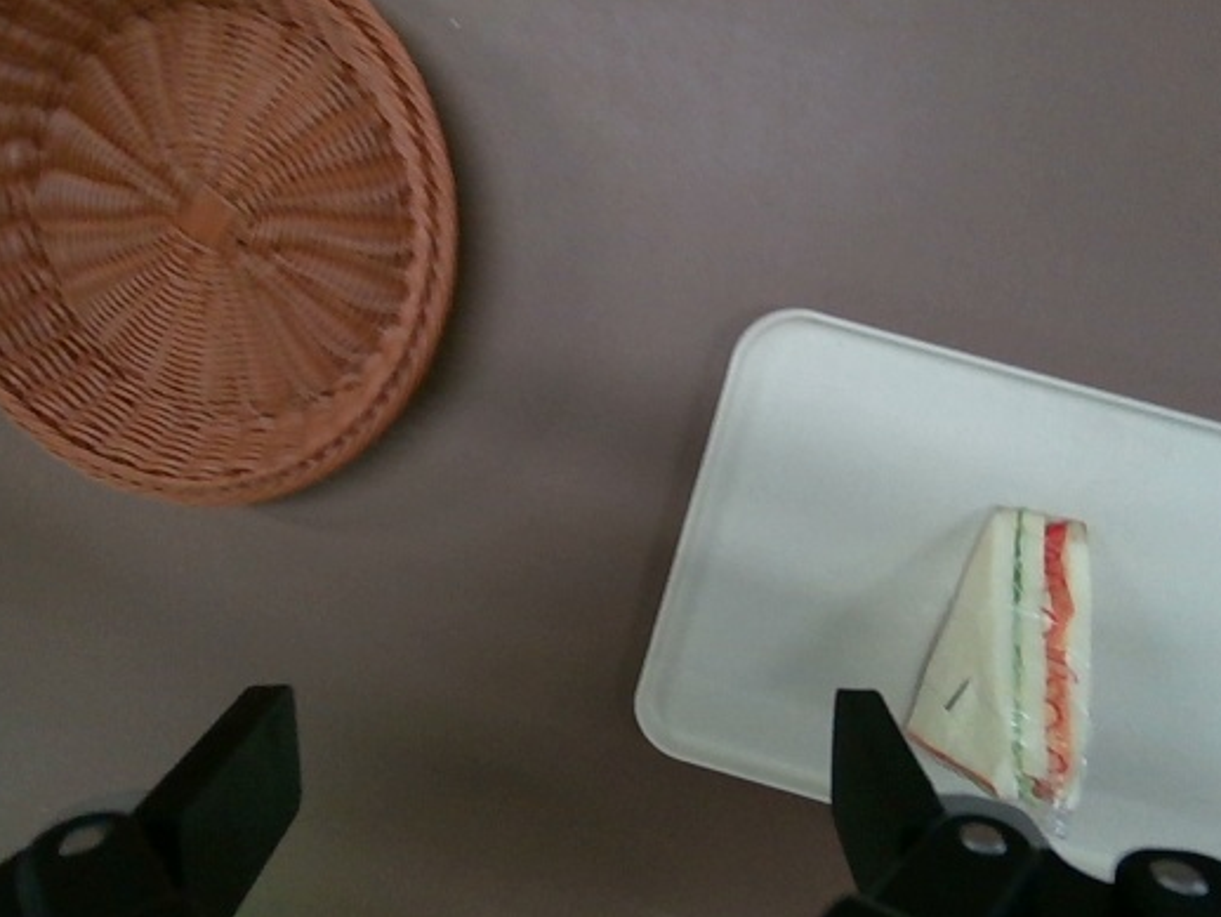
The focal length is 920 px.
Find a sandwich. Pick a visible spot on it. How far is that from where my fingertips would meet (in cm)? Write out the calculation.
Where the fingertips would meet: at (572, 698), depth ≈ 16.3 cm
Sandwich: at (1014, 654), depth ≈ 43.5 cm
Forward = object depth - fingertip depth = 43.5 - 16.3 = 27.2 cm
Right of the fingertips ≈ 19.1 cm
Down from the fingertips ≈ 6.6 cm
Straight-line distance = sqrt(forward^2 + right^2 + down^2) = sqrt(27.2^2 + 19.1^2 + 6.6^2) = 33.9 cm
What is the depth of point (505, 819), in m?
0.554
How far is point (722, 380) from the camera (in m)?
0.487
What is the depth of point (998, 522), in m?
0.476
